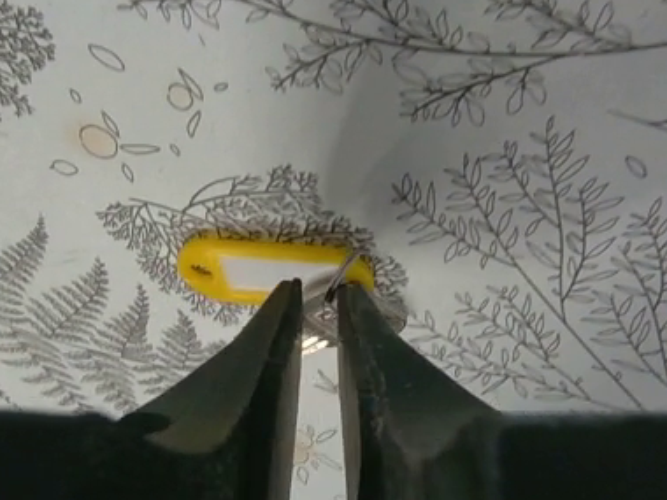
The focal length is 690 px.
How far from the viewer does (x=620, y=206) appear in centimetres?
13.6

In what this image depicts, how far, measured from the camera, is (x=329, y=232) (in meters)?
0.156

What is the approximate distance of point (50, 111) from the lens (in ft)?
0.487

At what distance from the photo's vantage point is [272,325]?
4.48 inches

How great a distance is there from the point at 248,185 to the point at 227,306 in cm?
4.2

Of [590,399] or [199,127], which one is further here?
[590,399]

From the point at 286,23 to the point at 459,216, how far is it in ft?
0.177

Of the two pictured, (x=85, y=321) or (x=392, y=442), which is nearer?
(x=392, y=442)

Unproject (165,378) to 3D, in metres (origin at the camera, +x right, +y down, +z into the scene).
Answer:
(-0.051, 0.039, 0.211)

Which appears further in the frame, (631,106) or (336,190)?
(336,190)

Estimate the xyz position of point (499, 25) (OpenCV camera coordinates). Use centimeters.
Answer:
(2.8, -3.9, 11.6)

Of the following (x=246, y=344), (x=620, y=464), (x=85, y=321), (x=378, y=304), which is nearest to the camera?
(x=620, y=464)

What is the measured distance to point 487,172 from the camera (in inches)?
5.40

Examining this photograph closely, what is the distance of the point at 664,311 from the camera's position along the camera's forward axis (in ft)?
0.501

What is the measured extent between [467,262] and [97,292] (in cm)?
10.1

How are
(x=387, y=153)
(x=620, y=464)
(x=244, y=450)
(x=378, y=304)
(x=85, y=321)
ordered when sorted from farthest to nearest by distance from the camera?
1. (x=85, y=321)
2. (x=378, y=304)
3. (x=387, y=153)
4. (x=244, y=450)
5. (x=620, y=464)

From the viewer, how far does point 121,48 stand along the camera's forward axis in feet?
0.439

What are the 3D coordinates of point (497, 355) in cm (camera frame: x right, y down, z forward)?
(4.1, 2.6, 17.3)

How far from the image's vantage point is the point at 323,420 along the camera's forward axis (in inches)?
8.19

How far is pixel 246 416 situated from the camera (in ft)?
0.256

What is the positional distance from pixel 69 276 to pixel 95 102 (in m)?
0.061

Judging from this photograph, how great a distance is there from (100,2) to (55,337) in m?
0.116
